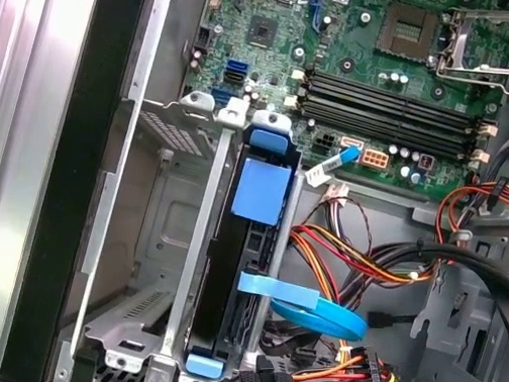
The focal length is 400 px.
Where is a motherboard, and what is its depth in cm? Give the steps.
Location: (340, 60)
Endpoints: (199, 29), (502, 101)
Span in pixels = sqrt((502 - 199)^2 + (101 - 29)^2) = 311 px
True span: about 24.2 cm
Depth = focal length * true span / span in pixels = 400 * 24.2 / 311 = 31.1 cm
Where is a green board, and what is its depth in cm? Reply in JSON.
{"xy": [349, 38], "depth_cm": 31.1}
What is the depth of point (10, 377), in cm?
16.6
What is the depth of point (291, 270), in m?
0.333
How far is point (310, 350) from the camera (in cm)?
25.9
